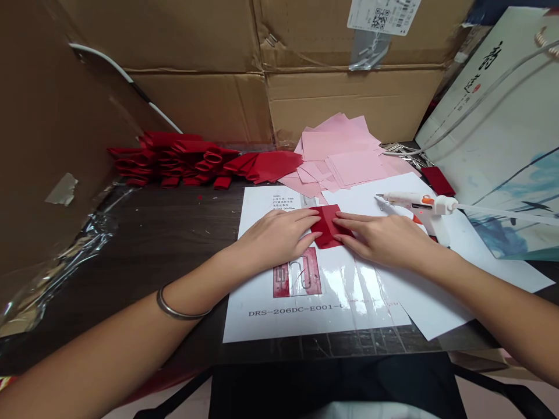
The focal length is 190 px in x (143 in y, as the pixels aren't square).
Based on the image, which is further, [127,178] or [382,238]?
[127,178]

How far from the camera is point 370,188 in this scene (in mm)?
334

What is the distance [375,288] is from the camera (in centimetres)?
22.3

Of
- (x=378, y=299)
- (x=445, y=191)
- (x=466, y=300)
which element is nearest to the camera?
(x=466, y=300)

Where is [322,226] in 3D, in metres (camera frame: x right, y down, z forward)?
(0.071, 0.036, 0.295)

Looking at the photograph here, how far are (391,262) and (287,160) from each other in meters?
0.296

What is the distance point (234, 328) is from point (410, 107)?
1.975 ft

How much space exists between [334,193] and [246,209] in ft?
0.540

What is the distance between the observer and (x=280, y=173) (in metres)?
0.369

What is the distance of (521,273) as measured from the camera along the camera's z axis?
8.21 inches

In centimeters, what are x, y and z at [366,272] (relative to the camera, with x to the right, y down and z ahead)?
(11.8, 11.5, 23.7)

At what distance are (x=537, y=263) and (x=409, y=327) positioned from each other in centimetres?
23.4

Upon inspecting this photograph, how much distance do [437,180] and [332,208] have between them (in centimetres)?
23.2

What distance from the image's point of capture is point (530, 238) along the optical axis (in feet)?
0.616

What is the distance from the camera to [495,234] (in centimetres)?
23.0

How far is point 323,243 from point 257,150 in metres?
0.305

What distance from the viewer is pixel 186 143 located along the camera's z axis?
0.401m

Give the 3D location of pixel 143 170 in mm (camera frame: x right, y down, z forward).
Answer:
(-240, -93, 377)

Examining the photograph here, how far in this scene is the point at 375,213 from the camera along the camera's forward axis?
304 millimetres

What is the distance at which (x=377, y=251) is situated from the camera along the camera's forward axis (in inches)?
8.22

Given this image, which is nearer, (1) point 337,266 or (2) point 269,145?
(1) point 337,266

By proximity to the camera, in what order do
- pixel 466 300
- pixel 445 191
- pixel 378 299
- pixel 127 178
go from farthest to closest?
pixel 127 178, pixel 445 191, pixel 378 299, pixel 466 300
